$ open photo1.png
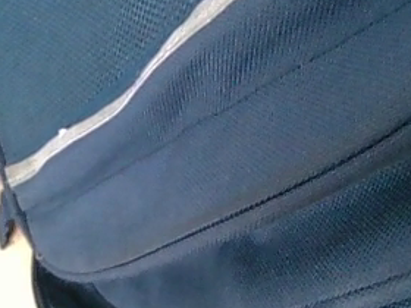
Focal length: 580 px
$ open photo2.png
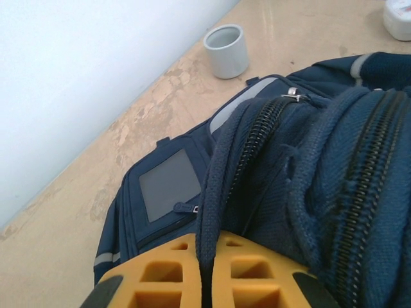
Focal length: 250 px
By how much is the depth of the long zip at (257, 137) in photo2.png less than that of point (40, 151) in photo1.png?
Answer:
11.3 cm
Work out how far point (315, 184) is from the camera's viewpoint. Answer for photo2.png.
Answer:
7.6 cm
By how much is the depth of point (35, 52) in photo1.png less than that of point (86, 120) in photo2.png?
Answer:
30.8 cm
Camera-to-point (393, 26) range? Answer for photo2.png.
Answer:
42.1 cm
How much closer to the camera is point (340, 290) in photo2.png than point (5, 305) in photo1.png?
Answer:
38.3 cm
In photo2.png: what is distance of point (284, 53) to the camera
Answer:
49.3 cm
